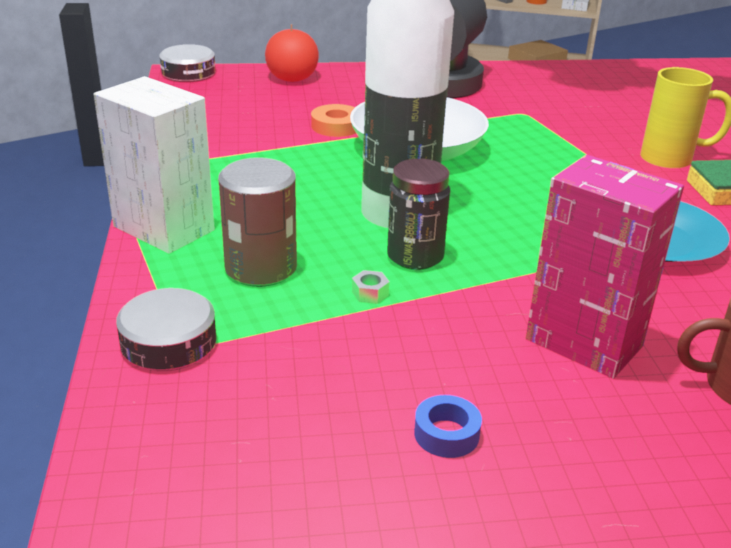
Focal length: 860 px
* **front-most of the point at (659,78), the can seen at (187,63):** the point at (659,78)
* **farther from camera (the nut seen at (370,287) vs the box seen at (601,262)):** the nut
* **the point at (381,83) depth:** 87.8 cm
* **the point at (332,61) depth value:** 384.8 cm
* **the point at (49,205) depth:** 283.2 cm
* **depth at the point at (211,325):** 74.8 cm
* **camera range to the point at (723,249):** 90.5 cm
